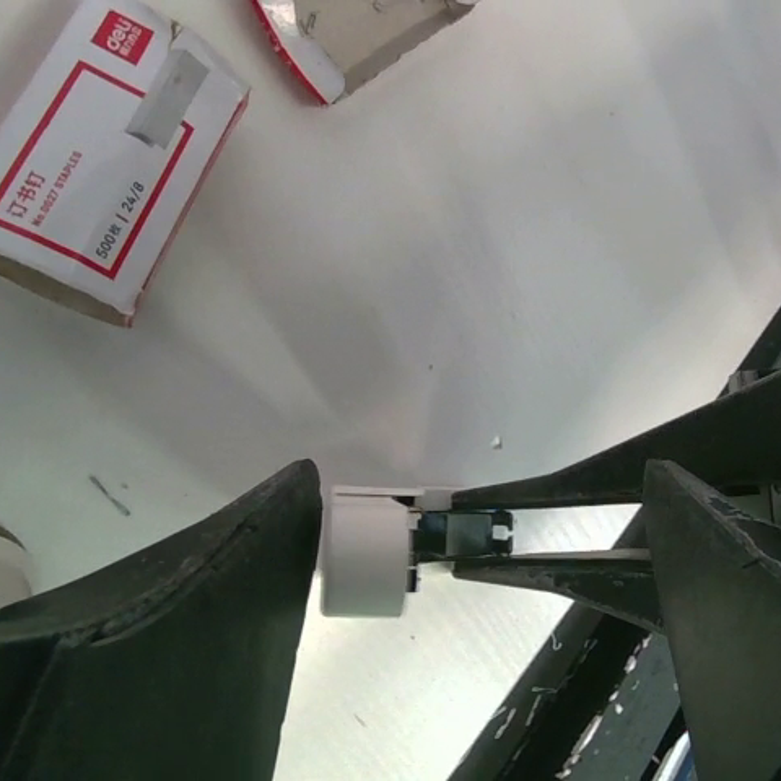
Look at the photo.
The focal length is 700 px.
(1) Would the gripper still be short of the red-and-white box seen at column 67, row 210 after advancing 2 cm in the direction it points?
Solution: Yes
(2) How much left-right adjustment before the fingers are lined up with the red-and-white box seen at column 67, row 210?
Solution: Looks like 8.6 cm left.
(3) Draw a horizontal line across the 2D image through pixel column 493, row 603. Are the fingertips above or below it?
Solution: In the 2D image, the fingertips are above pixel column 493, row 603.
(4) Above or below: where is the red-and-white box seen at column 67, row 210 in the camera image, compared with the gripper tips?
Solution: In the camera image, the red-and-white box seen at column 67, row 210 is above the gripper tips.
